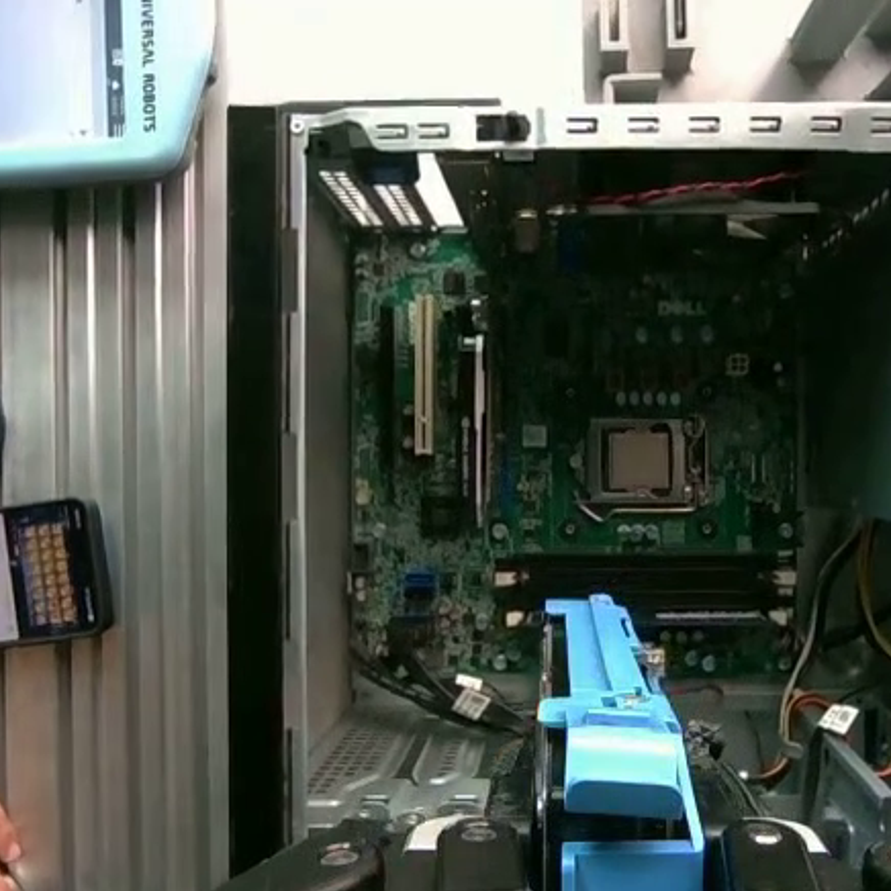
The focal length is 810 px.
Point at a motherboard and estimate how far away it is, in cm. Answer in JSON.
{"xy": [571, 434], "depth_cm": 44.5}
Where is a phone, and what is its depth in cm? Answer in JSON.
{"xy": [9, 577], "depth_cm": 45.2}
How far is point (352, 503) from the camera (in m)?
0.447
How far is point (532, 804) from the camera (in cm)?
12.8
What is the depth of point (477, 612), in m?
0.445
